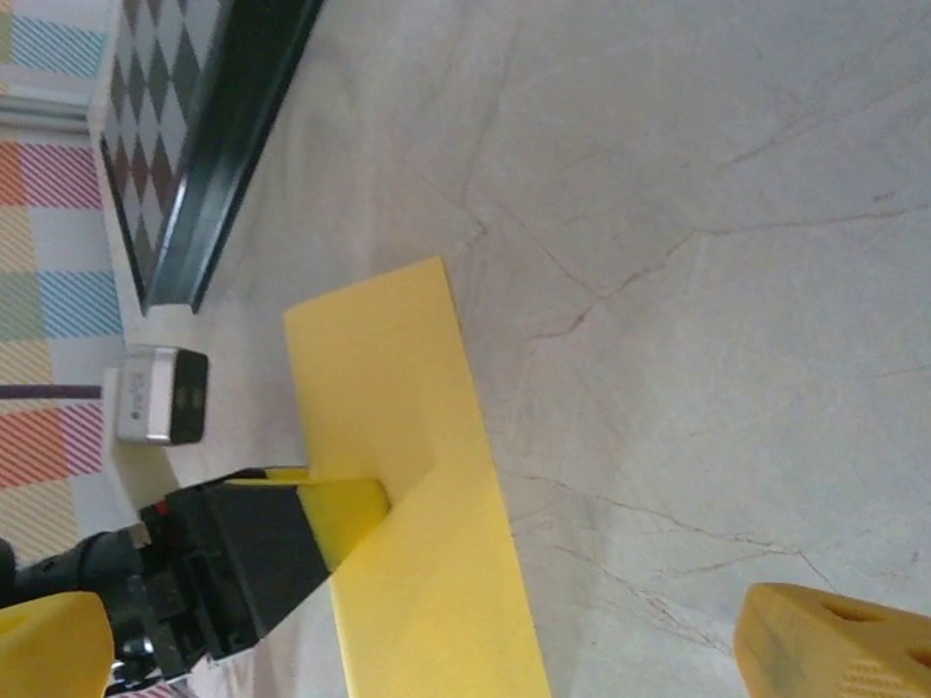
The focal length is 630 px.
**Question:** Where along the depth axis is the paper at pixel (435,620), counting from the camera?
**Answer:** 270 millimeters

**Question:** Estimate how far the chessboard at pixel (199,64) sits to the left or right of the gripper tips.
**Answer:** Left by 116 millimeters

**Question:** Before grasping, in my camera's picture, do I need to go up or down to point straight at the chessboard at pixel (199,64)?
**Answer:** Up

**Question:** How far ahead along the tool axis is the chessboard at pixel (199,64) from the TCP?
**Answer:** 308 millimeters

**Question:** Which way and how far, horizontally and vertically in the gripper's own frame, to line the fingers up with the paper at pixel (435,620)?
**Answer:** Right by 8 millimeters; down by 137 millimeters

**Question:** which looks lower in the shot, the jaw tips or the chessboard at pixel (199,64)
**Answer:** The jaw tips

